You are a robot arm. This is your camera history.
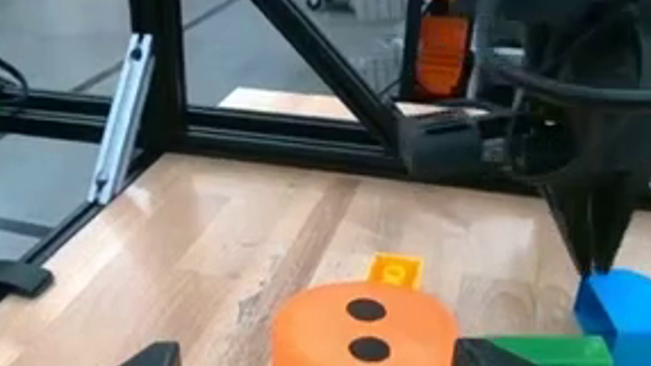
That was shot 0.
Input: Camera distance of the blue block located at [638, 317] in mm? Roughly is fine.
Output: approximately 398 millimeters
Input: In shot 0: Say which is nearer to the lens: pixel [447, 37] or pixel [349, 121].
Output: pixel [349, 121]
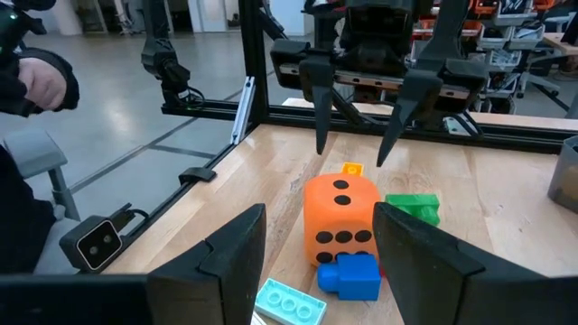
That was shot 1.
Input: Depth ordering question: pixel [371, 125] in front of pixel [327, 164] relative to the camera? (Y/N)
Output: N
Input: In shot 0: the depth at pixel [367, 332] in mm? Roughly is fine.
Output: approximately 305 millimeters
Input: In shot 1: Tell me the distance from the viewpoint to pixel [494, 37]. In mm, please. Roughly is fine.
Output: approximately 1673 millimeters
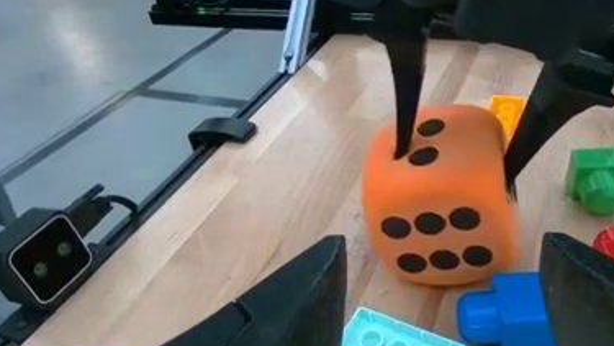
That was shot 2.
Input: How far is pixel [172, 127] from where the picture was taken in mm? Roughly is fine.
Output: approximately 2207 millimeters
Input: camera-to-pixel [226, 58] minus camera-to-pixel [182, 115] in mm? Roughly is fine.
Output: approximately 435 millimeters
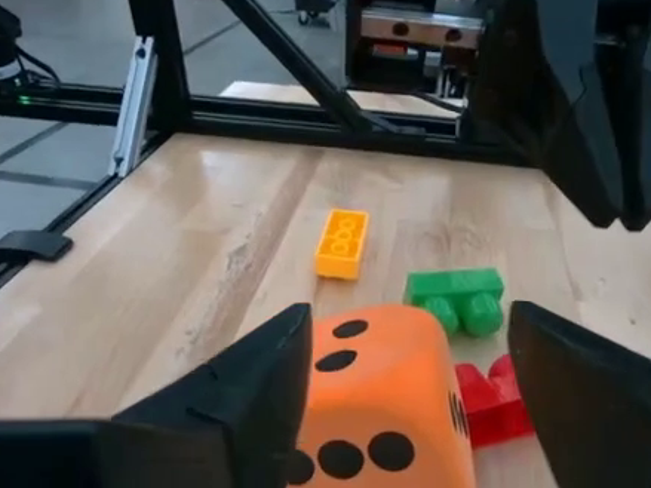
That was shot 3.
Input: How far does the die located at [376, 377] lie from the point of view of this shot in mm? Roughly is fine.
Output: approximately 173 millimeters
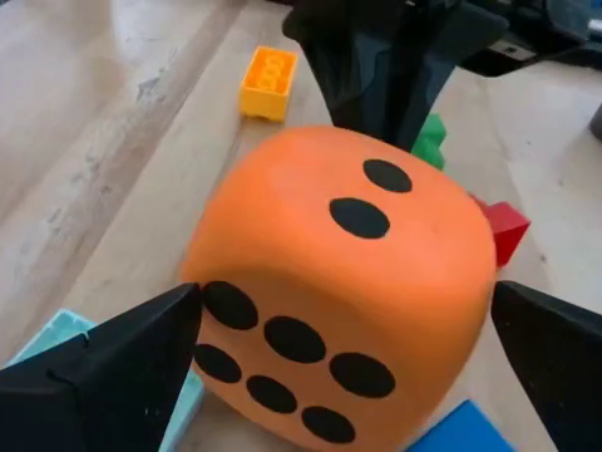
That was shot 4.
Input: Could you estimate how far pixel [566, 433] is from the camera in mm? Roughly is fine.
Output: approximately 79 millimeters
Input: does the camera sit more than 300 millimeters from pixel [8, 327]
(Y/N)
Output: N
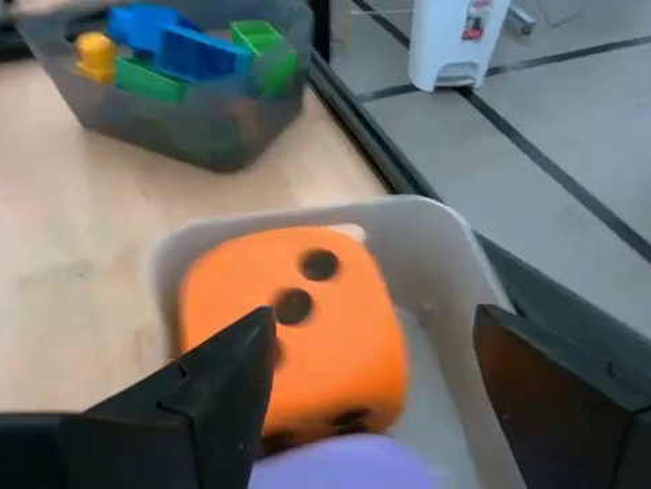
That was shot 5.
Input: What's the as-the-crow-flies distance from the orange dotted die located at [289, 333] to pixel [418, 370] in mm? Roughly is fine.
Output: approximately 105 millimeters
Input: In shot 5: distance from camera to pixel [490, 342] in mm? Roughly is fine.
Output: approximately 94 millimeters
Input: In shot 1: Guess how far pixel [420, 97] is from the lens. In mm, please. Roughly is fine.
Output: approximately 238 millimeters
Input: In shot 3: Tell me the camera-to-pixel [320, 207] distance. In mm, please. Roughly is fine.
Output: approximately 450 millimeters
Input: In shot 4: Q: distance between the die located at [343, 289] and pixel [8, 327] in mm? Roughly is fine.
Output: approximately 149 millimeters
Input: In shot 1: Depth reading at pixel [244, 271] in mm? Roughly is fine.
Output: approximately 75 millimeters
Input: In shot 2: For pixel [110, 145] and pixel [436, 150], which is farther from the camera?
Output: pixel [110, 145]
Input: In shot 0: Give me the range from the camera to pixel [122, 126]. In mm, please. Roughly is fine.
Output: approximately 604 millimeters
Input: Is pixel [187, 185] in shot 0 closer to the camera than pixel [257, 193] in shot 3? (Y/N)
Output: N
